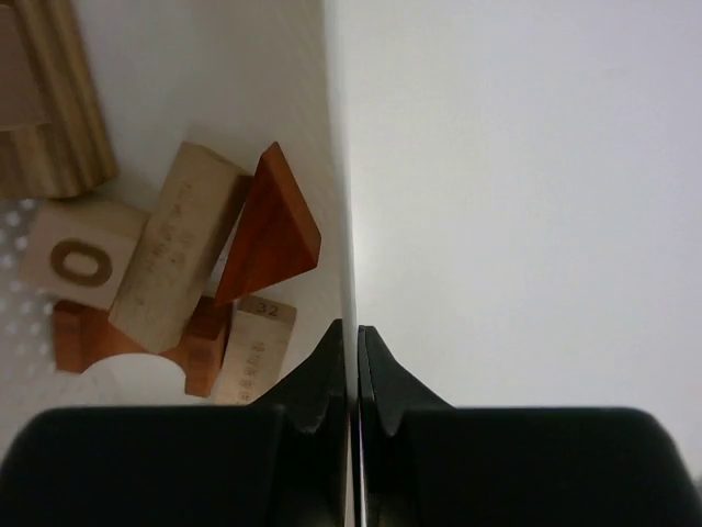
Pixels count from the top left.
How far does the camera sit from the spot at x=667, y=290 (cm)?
34.5 cm
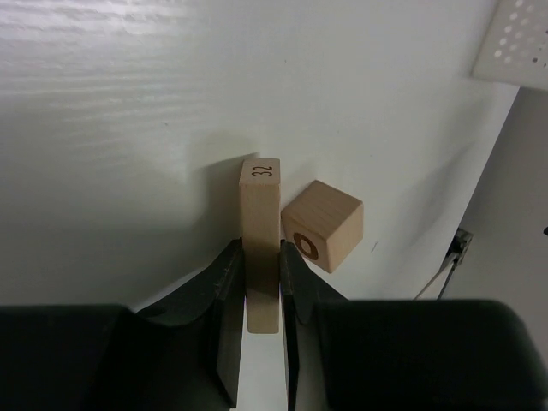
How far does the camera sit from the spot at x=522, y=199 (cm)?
70.7 cm
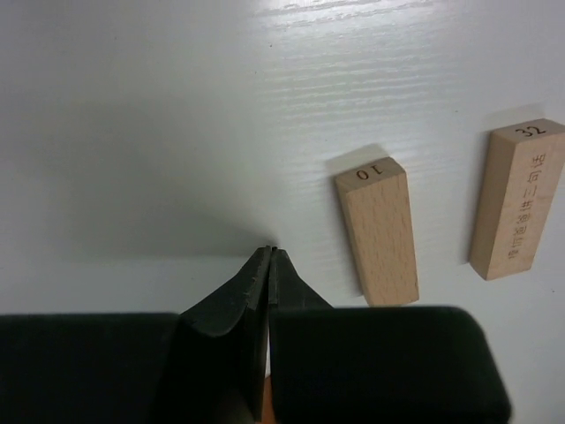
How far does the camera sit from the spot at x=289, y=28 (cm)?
10.7 cm
